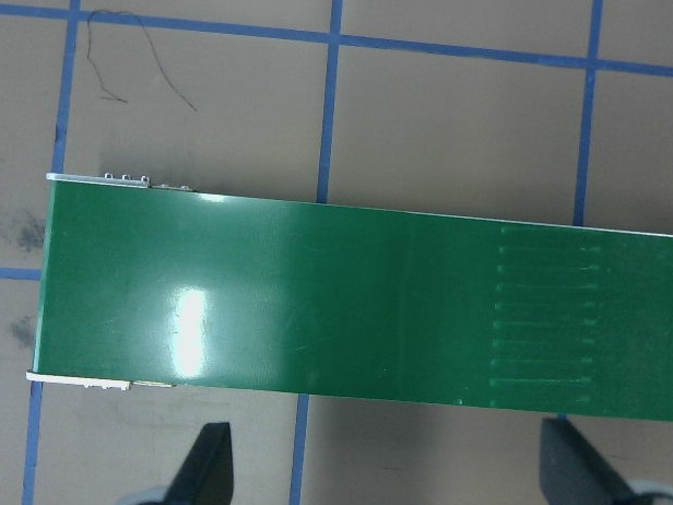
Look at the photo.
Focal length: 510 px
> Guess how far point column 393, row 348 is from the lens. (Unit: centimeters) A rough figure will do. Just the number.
40
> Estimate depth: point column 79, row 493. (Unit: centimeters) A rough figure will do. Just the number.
46
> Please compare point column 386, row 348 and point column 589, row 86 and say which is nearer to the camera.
point column 386, row 348
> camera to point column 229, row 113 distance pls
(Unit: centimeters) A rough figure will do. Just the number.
47
